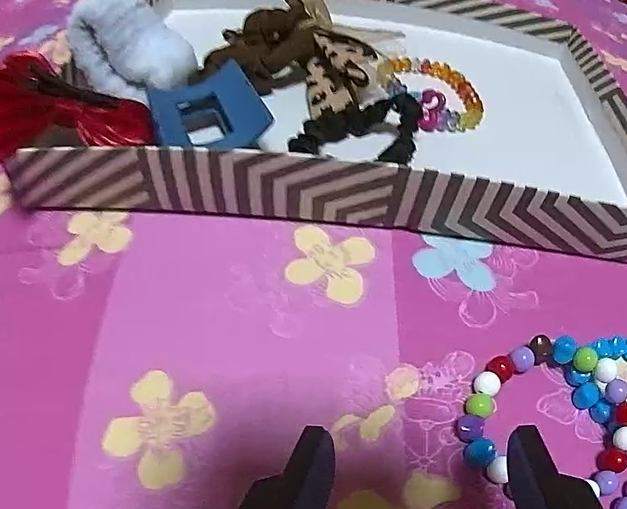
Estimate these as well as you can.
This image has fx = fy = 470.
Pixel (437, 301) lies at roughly 18.0 cm from the camera.
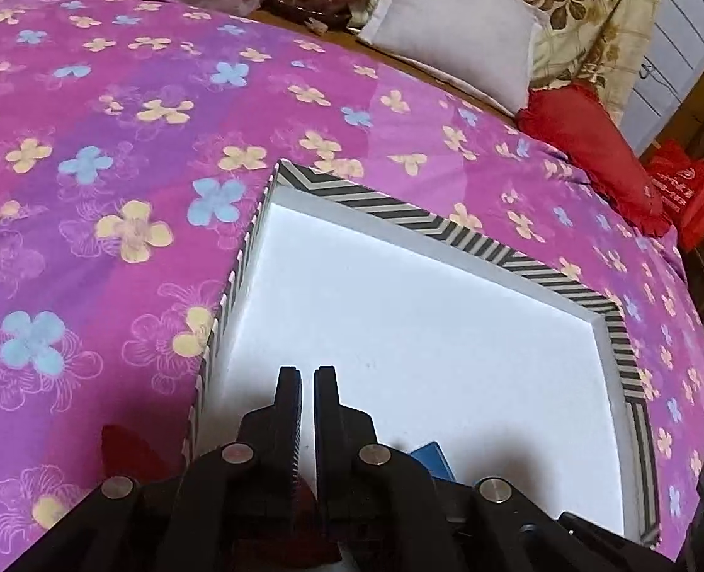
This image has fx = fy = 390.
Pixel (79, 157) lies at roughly 20.8 cm from the camera.
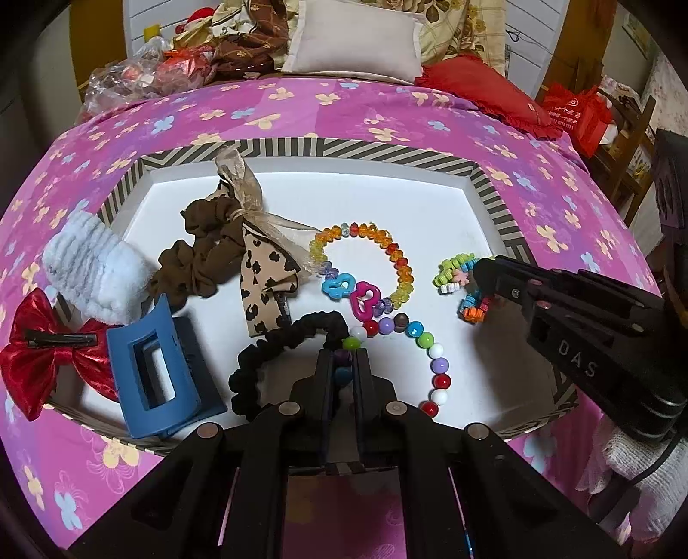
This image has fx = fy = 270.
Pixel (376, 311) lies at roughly 15.1 cm from the camera.
